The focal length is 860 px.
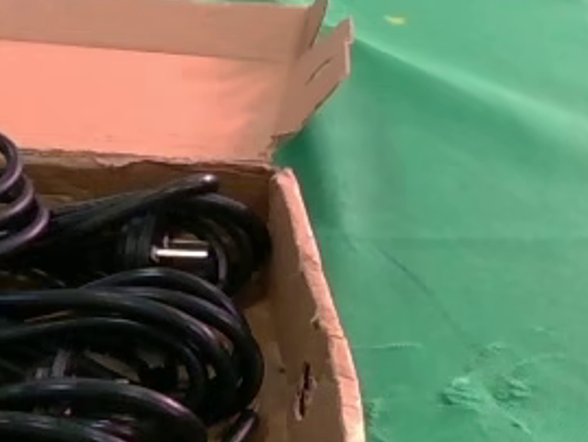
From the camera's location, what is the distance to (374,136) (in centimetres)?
43.8

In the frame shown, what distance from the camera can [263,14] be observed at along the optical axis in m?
0.492

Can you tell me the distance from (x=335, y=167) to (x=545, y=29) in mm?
207

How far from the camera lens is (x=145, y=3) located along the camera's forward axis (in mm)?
496

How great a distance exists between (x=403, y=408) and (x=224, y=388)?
6.5cm

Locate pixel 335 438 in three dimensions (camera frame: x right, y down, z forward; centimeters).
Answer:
(1.0, 5.7, 24.0)

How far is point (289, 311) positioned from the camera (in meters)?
0.305

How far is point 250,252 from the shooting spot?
331 mm

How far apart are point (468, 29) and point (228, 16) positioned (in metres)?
0.151

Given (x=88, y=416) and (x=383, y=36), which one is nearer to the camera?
(x=88, y=416)

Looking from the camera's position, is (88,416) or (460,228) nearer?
(88,416)

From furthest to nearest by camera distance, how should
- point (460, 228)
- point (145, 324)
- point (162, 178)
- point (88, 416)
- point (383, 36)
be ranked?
point (383, 36), point (460, 228), point (162, 178), point (145, 324), point (88, 416)

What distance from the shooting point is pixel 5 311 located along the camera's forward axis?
0.288 meters

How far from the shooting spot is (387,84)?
1.578ft

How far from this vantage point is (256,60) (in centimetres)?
49.0

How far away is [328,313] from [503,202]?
0.161m

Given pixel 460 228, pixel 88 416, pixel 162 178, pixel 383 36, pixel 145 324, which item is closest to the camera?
pixel 88 416

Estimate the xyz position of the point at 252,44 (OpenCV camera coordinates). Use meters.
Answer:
(-0.024, -0.102, 0.492)

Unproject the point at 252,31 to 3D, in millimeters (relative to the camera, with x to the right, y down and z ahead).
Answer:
(-24, -109, 491)

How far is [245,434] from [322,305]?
0.158 ft

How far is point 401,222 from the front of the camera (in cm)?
38.7

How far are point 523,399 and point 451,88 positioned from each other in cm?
21.2
